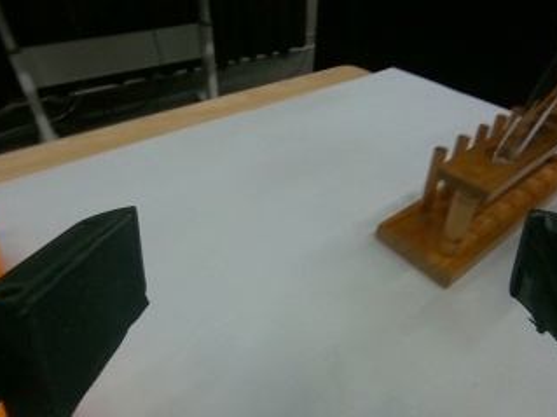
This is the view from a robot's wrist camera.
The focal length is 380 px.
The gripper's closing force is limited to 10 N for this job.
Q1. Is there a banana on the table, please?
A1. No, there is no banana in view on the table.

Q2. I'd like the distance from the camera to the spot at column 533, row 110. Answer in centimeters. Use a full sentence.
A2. In camera coordinates, the spot at column 533, row 110 has a depth of 21.9 cm.

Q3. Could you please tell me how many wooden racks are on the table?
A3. One wooden rack

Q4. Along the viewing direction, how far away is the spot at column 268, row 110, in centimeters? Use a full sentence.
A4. In this image, the depth of the spot at column 268, row 110 is roughly 48.5 cm.

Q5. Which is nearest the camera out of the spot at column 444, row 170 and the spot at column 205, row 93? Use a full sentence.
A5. Of the spot at column 444, row 170 and the spot at column 205, row 93, the shallower in depth is the spot at column 444, row 170.

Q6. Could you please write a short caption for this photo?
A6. Wooden rack on a white-covered table

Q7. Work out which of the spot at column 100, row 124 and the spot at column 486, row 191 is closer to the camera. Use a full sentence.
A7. Between the spot at column 486, row 191 and the spot at column 100, row 124, the nearer to the camera turns out to be the spot at column 486, row 191.

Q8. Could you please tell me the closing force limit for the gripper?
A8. 10 N

